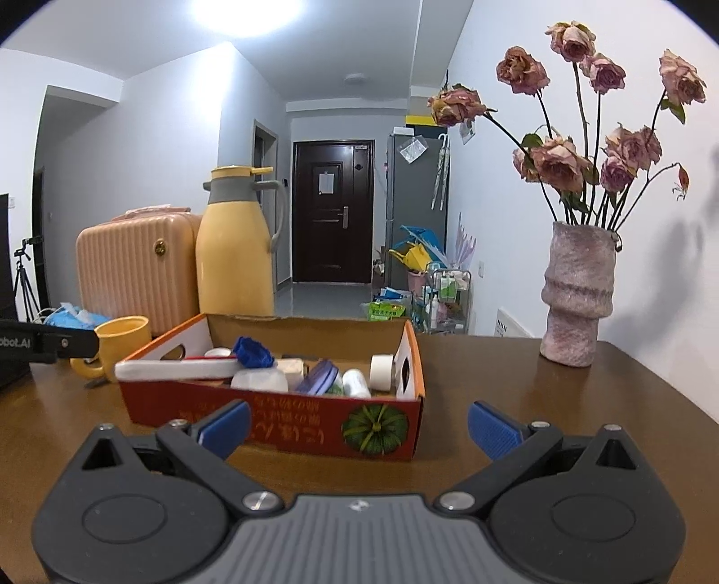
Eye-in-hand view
Prompt: In this picture, how far from the camera is the yellow mug near (122, 335)?
Response: 38 cm

Prompt: Find the depth of the white bottle near (356, 383).
Response: 39 cm

Prompt: Which is nearer to the camera, would you say: the blue-rimmed jar near (320, 378) or the yellow thermos near (236, 252)?
Response: The blue-rimmed jar

